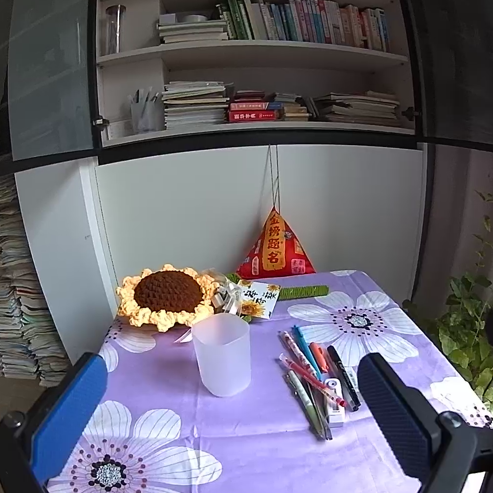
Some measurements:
<question>Looking at this image, is the frosted plastic cup too wide for a gripper whose fingers open to 5 cm? Reply YES or NO.</question>
<answer>YES.</answer>
<question>quick depth q: does the sunflower card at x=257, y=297 need to go farther from the cam or closer to the cam to get to the frosted plastic cup?</question>
<answer>closer</answer>
